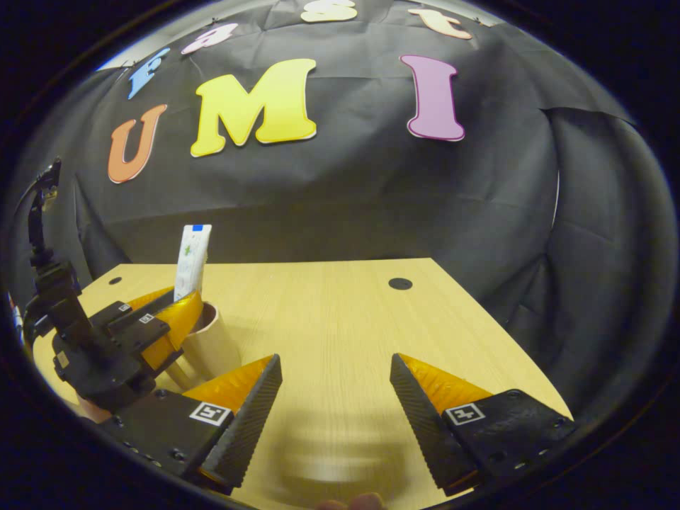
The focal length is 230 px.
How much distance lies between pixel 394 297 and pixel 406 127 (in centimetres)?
42.3

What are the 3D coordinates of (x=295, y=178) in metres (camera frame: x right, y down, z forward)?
(-0.101, -0.198, 0.481)

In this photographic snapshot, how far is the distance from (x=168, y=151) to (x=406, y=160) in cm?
63.8

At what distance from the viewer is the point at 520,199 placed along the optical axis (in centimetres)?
46.7

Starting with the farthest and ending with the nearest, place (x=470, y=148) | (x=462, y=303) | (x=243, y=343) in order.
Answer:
(x=470, y=148)
(x=462, y=303)
(x=243, y=343)

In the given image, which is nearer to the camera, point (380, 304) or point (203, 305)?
point (203, 305)

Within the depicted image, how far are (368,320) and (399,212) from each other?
0.311m

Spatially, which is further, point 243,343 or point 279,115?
point 279,115

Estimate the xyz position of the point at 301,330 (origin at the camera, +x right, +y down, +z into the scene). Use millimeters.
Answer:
(-62, 137, 343)

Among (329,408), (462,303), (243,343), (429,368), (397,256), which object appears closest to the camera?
(429,368)

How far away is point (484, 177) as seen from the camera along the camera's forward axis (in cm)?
46.7

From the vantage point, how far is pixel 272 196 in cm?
50.0

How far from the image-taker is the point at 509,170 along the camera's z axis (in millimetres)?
444

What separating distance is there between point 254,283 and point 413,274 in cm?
37.5

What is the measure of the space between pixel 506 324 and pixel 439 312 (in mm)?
525

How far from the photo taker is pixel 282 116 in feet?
1.375

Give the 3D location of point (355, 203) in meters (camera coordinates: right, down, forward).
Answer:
(0.037, -0.137, 0.520)

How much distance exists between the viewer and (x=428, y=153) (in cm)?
45.1

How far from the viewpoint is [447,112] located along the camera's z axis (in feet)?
1.261

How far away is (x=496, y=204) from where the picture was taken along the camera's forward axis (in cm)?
48.9

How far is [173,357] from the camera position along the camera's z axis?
13.0 cm

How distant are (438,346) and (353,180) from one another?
0.415 metres
